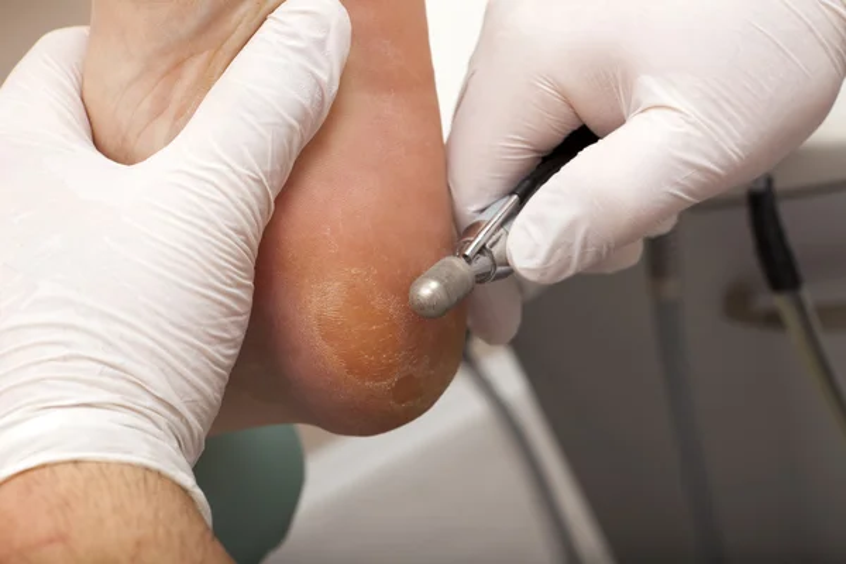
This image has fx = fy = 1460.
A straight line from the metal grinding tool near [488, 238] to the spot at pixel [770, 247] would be 15 centimeters long.
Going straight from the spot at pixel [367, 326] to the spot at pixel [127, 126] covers 10 centimeters.
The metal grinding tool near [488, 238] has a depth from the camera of 46 centimeters.
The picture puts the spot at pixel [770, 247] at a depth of 56 centimeters.
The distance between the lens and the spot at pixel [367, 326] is 45 centimeters.
